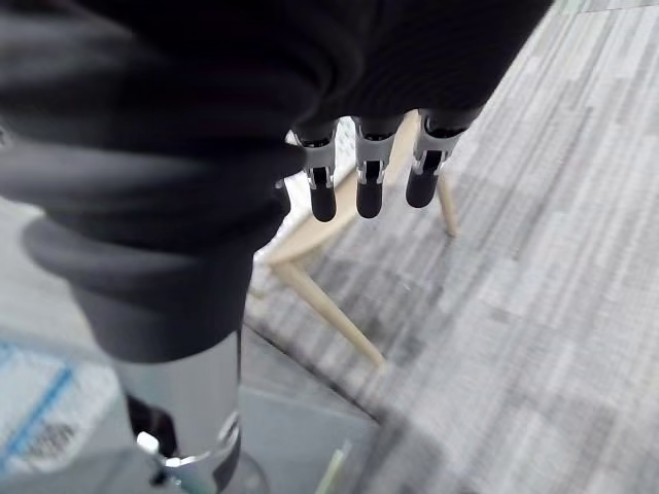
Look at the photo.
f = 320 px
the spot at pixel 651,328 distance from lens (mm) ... 465
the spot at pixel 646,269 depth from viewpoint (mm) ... 505
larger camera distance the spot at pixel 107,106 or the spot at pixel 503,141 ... spot at pixel 503,141
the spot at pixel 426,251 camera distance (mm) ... 688
